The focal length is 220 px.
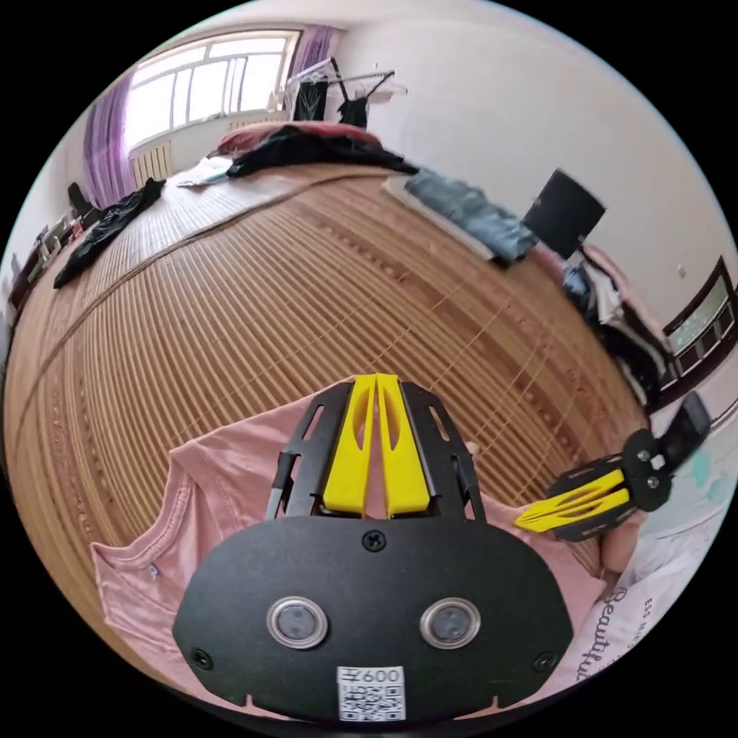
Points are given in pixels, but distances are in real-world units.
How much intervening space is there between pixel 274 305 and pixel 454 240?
56.8 cm

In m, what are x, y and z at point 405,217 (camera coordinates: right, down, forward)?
(0.099, -0.510, 0.583)

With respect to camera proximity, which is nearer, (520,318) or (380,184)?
(520,318)

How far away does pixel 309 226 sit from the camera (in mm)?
507

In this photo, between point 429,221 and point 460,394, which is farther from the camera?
point 429,221

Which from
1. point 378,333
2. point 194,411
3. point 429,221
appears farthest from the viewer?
point 429,221

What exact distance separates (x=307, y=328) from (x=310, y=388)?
11.7 centimetres

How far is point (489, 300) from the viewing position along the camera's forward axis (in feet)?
1.582

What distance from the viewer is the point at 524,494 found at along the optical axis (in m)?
0.320

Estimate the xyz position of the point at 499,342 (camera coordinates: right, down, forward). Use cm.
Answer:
(27.9, -7.6, 43.5)

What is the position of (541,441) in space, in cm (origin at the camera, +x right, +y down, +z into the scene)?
(35.5, 13.8, 36.7)

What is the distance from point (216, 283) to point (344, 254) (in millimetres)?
308

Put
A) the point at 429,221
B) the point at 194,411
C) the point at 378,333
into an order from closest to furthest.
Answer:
the point at 194,411, the point at 378,333, the point at 429,221

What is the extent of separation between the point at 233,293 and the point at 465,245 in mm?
663

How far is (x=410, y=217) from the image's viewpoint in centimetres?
59.1

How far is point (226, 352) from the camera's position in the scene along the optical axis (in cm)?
33.2

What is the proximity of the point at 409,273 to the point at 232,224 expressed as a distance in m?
0.566

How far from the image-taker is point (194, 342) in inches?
12.71

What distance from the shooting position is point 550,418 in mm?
389

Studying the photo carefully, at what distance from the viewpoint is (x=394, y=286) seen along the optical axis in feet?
1.483

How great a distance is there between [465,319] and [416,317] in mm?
116

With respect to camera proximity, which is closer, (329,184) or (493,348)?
(493,348)

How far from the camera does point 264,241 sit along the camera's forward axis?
0.465 meters
